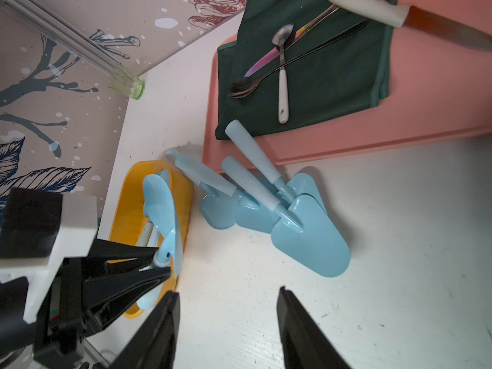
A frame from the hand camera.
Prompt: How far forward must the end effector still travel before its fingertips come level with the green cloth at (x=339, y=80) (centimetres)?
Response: That'd be 23.8 cm.

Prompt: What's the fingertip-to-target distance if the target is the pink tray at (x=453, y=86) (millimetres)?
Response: Around 289 mm, I'd say.

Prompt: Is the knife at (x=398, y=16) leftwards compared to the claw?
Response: No

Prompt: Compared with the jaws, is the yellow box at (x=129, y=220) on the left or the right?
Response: From what I can see, left.

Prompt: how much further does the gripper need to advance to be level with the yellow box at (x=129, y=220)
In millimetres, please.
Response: 297 mm in the pointing direction.

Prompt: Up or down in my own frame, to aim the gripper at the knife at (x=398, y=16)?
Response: In gripper coordinates, the vertical direction toward the knife at (x=398, y=16) is up.

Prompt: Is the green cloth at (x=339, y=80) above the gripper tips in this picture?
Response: Yes.

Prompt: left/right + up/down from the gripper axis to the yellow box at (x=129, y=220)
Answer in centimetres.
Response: It's 20.9 cm left and 17.8 cm down in the gripper's frame.

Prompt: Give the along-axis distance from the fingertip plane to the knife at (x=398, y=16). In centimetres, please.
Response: Estimated 23.1 cm.

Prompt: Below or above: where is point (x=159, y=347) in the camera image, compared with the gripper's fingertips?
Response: In the camera image, point (x=159, y=347) is below the gripper's fingertips.

